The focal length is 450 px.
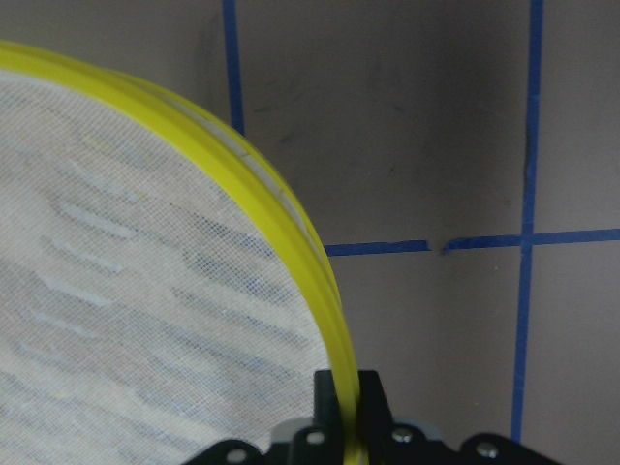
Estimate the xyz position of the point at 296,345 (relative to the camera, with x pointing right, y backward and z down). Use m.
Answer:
(-0.007, -0.156, 0.040)

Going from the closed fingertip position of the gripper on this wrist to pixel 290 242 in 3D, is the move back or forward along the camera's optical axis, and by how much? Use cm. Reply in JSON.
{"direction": "back", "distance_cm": 4.3}

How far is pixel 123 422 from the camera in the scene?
16.8 cm

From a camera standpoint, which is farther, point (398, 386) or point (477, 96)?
point (398, 386)

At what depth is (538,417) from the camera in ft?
1.37

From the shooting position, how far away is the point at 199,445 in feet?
0.55

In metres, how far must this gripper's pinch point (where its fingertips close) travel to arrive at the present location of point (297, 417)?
0.02

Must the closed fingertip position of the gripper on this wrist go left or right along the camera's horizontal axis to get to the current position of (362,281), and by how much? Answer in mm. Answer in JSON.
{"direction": "right", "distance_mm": 30}

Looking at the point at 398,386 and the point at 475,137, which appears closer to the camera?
the point at 475,137

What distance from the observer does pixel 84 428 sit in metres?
0.17

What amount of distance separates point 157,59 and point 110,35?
4.0 cm

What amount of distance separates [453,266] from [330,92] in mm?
180

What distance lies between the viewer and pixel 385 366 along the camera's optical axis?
408 millimetres

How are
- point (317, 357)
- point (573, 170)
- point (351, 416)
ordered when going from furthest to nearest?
1. point (573, 170)
2. point (317, 357)
3. point (351, 416)

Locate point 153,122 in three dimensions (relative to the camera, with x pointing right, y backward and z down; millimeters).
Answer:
(-40, -110, -26)

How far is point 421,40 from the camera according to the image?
34.8 centimetres

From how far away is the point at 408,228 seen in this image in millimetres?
380

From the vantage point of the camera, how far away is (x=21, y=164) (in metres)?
0.14

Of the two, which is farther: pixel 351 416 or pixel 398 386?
pixel 398 386

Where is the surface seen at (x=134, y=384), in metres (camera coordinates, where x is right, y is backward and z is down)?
(-0.067, -0.164, 0.057)

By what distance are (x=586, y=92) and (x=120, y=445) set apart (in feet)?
1.30

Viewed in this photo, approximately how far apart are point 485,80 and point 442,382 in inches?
10.43

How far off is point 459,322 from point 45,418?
0.33 metres

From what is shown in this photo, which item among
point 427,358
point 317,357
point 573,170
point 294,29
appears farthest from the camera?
point 427,358

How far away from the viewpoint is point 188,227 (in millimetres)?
146

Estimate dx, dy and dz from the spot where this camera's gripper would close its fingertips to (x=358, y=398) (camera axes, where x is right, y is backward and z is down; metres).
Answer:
(0.002, 0.022, -0.008)

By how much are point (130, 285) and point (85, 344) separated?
3.0cm
